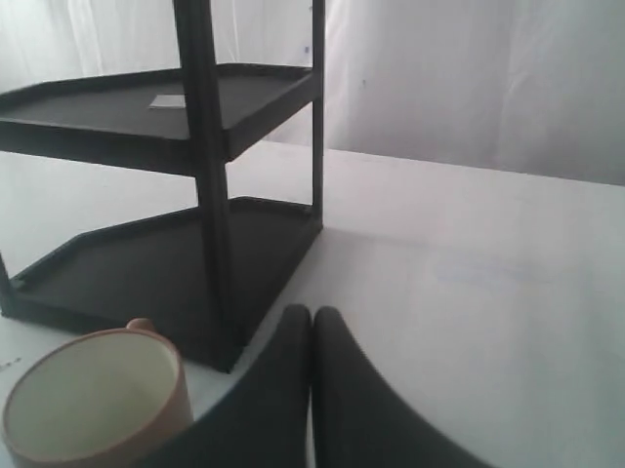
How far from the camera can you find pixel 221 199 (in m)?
0.312

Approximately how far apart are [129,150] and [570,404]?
347mm

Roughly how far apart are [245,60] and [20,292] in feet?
1.927

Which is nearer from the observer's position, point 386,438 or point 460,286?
point 386,438

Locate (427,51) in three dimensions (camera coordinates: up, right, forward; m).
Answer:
(0.261, 0.184, 0.770)

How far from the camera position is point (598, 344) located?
39.5cm

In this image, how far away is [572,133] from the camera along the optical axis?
73.9 centimetres

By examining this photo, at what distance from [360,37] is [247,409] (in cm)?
80.7

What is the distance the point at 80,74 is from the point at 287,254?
768mm

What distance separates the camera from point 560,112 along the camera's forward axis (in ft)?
2.405

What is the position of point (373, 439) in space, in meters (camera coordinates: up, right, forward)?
(-0.030, 0.008, 0.065)

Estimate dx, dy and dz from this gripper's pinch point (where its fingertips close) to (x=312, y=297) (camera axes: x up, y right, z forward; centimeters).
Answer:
(-4.7, 0.1, 33.8)

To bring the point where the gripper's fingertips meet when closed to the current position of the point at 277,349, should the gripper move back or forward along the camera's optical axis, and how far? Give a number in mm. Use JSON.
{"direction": "back", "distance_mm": 28}

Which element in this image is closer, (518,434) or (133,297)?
(518,434)

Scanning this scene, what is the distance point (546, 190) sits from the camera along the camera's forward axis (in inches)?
25.80

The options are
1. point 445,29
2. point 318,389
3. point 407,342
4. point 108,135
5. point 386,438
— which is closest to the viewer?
point 386,438

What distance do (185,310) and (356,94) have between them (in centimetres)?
54.5

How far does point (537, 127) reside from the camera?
75.5cm

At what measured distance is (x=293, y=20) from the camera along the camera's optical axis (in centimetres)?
82.3

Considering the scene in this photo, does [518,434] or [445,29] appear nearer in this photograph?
[518,434]

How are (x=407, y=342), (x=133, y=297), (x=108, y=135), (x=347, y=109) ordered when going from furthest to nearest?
(x=347, y=109), (x=133, y=297), (x=407, y=342), (x=108, y=135)

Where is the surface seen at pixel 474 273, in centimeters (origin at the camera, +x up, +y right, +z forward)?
(-5.9, 16.4, 48.8)

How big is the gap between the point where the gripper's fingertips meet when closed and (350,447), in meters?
0.058

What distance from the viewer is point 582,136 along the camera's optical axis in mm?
736

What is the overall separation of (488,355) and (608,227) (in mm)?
286

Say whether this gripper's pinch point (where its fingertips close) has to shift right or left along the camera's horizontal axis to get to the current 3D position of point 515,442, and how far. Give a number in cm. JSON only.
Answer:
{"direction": "right", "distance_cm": 13.4}

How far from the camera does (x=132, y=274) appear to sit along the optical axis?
497 mm
